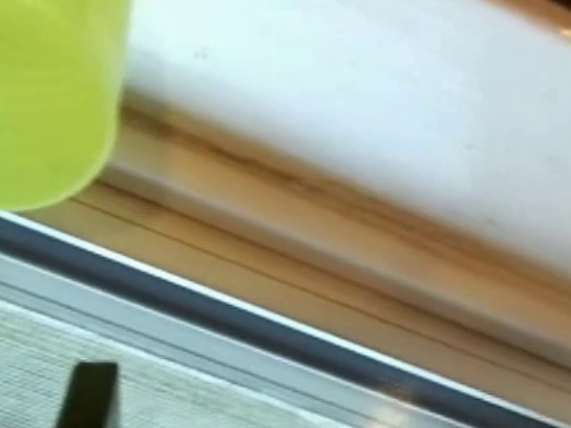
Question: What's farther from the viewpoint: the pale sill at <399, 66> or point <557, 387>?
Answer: Point <557, 387>.

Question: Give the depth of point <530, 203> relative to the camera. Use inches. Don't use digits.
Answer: Fourteen inches.

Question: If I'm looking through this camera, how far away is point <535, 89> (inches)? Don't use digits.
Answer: Thirteen inches.

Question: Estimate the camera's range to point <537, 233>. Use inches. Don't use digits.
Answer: Fourteen inches.

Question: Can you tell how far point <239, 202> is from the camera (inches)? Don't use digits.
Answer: Fourteen inches.

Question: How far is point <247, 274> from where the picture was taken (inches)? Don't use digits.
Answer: Fourteen inches.

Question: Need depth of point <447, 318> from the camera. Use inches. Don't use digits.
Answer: Fifteen inches.

